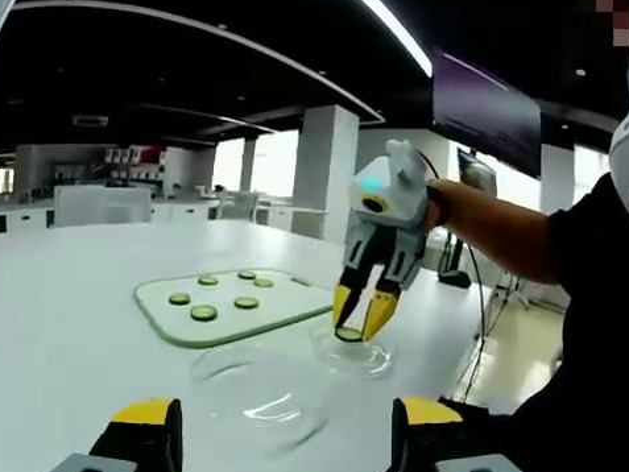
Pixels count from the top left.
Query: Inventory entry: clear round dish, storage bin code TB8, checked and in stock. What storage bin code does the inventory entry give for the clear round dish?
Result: Bin code TB8
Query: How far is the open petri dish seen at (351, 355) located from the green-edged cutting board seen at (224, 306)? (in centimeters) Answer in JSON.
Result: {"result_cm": 17.5}
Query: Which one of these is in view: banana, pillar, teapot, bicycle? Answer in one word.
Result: Pillar
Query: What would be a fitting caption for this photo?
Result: A hand-held gripper with yellow tips holds a green slice over a clear dish on a white table.
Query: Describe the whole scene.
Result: In a bright, open room with a dark ceiling, a person holds a grey gripper with yellow tips over a clear dish on a white table. Round green slices lie on a pale board with a green edge, and another clear dish sits in front. Screens, windows and a pillar can be seen in the background.
